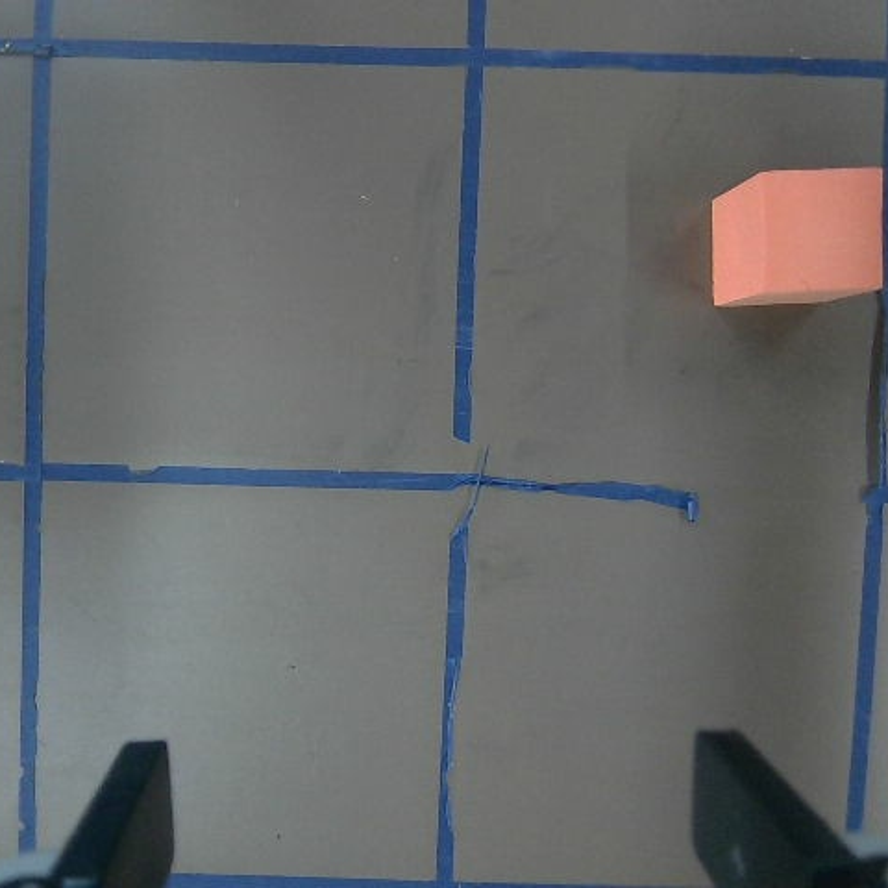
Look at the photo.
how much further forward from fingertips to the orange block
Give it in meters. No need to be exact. ~0.29 m
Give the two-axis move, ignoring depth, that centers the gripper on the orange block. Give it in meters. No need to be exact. right: 0.20 m, then up: 0.14 m
